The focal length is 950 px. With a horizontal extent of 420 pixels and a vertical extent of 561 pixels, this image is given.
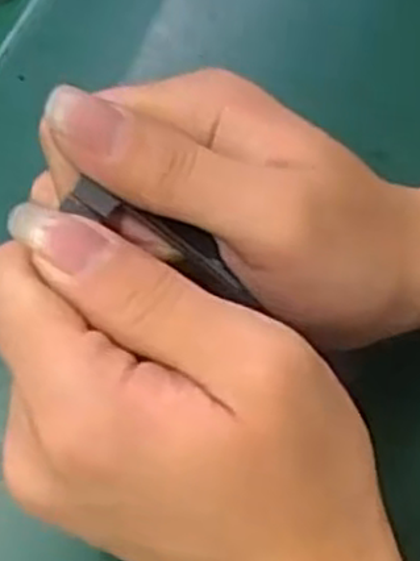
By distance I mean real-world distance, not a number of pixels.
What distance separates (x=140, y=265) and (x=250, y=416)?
0.137 feet

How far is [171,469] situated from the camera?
8.01 inches

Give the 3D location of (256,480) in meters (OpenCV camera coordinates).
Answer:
(0.010, 0.042, 0.206)

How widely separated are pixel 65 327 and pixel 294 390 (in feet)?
0.168

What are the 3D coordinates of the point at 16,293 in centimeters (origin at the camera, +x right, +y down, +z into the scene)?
(-4.3, 0.3, 21.2)

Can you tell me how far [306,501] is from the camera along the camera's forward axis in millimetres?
209

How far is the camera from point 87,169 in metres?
0.227

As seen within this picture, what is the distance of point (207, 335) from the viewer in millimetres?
207

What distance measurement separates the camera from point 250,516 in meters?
0.208

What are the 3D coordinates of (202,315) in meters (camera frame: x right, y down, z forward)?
(-0.002, 0.007, 0.210)

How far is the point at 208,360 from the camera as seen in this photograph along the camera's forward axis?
0.677 ft

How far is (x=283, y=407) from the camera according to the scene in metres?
0.204

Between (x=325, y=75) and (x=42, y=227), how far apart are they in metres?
0.204

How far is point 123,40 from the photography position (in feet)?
1.220

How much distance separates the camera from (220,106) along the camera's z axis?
24.3 centimetres
